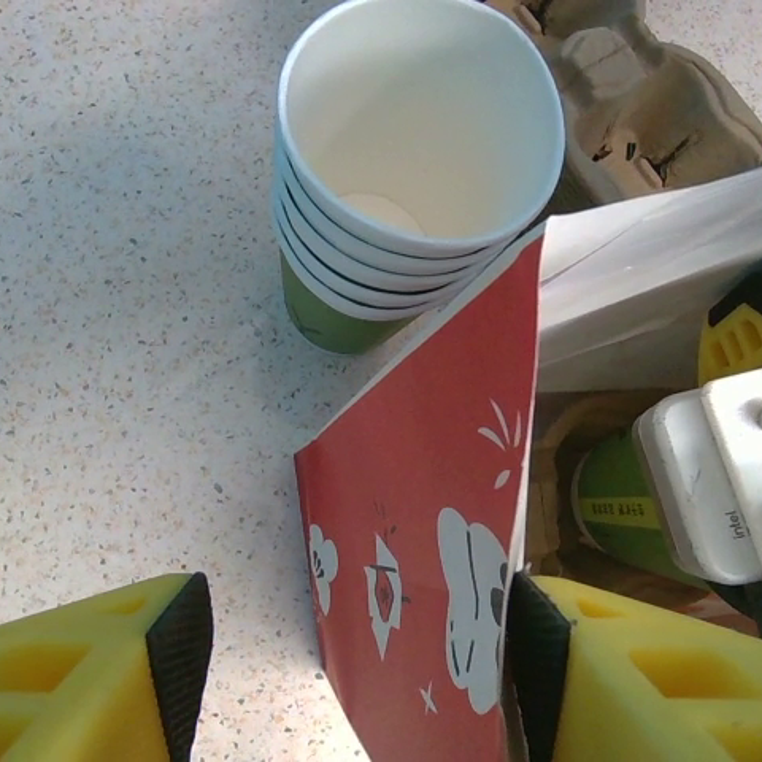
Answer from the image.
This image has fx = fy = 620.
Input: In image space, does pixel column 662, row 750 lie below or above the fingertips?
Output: below
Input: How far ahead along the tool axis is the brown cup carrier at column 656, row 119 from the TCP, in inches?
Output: 11.3 inches
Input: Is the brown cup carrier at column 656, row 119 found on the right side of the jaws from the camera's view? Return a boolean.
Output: true
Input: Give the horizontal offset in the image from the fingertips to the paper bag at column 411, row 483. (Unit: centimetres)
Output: 1.0 centimetres right
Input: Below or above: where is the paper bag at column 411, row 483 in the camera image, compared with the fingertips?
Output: above
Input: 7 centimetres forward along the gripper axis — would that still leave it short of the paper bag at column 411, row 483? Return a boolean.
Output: false
